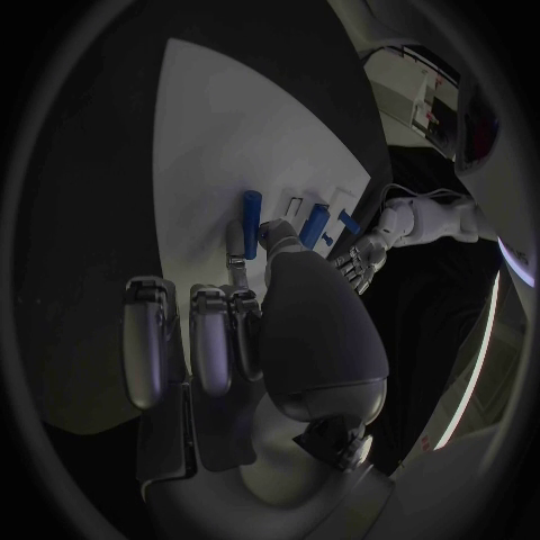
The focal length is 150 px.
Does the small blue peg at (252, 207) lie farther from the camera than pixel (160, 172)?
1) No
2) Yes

2

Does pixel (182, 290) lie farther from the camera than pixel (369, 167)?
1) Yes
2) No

2

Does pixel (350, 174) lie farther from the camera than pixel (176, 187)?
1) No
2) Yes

2

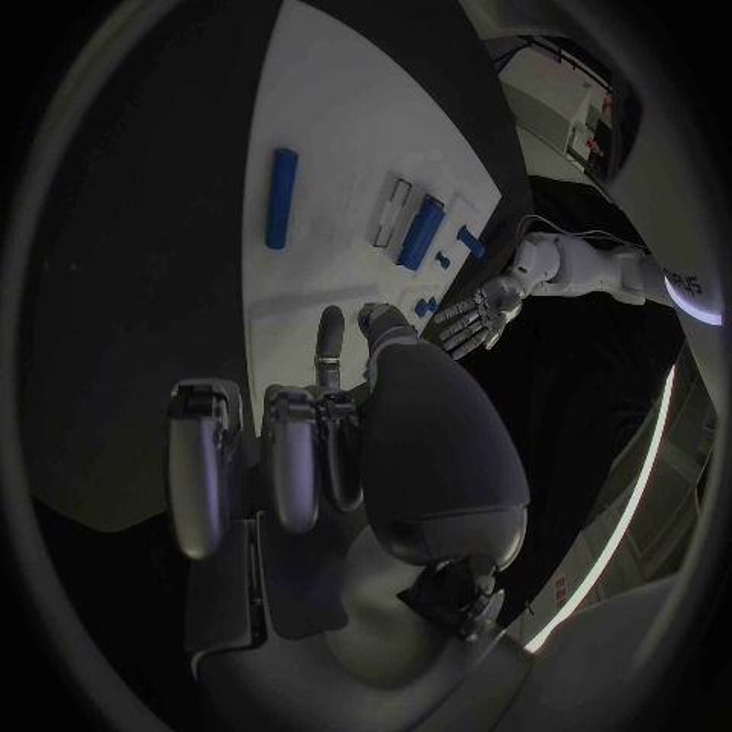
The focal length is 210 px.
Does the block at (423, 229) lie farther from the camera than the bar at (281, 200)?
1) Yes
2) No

1

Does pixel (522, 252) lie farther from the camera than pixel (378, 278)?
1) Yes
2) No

1

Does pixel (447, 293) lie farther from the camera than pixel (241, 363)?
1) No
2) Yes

2

